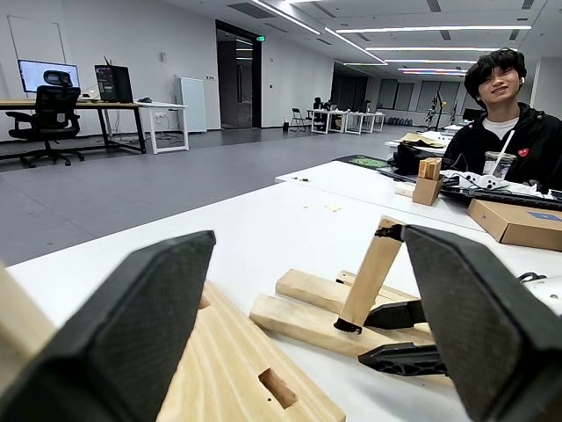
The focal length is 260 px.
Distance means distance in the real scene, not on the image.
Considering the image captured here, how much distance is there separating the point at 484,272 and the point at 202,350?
23.4 centimetres

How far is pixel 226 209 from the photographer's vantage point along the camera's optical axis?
588mm

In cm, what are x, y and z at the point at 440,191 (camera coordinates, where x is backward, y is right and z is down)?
(-80.2, 43.5, -10.1)

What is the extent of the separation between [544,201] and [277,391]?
31.92 inches

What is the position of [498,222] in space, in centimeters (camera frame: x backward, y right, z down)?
(-56.8, 43.1, -0.4)

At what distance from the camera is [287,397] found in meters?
0.204

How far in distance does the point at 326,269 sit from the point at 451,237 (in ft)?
1.152

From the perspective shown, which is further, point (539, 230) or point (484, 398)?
point (539, 230)

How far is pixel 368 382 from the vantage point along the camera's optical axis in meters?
0.245

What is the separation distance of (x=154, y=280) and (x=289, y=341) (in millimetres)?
247

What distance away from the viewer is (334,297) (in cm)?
31.4

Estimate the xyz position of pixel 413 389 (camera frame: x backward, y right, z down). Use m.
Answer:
(-0.242, 0.106, 0.149)

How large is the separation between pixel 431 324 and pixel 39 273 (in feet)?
1.495

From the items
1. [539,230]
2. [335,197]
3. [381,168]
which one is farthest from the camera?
[381,168]

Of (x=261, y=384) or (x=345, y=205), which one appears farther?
(x=345, y=205)

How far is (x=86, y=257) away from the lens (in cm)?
38.2

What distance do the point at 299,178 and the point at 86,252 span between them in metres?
0.634

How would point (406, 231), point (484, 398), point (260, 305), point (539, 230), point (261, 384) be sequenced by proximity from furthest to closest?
point (539, 230) → point (260, 305) → point (261, 384) → point (406, 231) → point (484, 398)

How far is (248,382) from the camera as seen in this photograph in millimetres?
207

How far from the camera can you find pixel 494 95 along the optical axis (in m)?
0.975

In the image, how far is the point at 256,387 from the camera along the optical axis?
20.4cm

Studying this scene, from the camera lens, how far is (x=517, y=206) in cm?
66.0

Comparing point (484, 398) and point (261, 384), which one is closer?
point (484, 398)
